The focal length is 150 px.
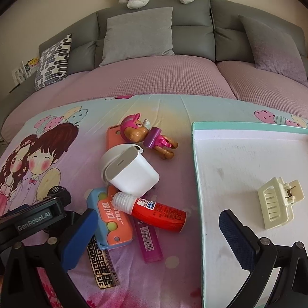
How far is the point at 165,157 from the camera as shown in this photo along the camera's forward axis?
192 mm

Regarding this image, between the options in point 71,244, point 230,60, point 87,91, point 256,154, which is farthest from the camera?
point 230,60

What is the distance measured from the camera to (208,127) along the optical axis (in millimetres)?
190

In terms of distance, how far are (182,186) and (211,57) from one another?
2.754 ft

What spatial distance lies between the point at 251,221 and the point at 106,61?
862 millimetres

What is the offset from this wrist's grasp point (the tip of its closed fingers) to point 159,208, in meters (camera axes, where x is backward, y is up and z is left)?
(-0.006, -0.003, -0.001)

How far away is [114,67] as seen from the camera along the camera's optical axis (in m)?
0.566

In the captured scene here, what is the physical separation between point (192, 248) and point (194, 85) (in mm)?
379

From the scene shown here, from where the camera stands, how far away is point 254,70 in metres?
0.445

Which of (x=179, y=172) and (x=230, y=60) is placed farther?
(x=230, y=60)

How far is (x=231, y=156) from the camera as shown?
179mm

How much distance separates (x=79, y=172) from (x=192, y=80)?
37.7 centimetres

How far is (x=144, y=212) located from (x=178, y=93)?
317mm

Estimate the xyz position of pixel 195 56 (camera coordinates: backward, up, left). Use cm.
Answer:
(-63.4, 52.5, -21.5)

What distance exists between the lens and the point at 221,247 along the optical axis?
0.364 ft

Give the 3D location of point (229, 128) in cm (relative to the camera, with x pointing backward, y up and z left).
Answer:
(-18.7, 3.8, -10.7)

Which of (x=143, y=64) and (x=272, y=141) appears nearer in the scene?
(x=272, y=141)

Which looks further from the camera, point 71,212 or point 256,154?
point 256,154

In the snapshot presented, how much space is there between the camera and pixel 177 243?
12.6cm

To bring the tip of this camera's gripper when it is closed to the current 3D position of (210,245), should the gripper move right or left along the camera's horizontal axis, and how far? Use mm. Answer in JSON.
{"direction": "right", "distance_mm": 52}

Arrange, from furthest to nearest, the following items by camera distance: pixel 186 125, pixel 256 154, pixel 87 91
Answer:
pixel 87 91 > pixel 186 125 > pixel 256 154

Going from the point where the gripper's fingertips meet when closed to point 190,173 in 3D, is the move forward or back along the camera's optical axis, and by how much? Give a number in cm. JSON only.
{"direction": "forward", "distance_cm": 5.1}

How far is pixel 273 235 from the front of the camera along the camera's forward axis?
0.331ft

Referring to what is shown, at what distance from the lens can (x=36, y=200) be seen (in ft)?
0.590

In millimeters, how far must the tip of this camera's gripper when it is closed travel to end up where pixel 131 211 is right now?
28

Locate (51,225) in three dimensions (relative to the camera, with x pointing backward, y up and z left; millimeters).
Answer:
(-124, -80, 122)
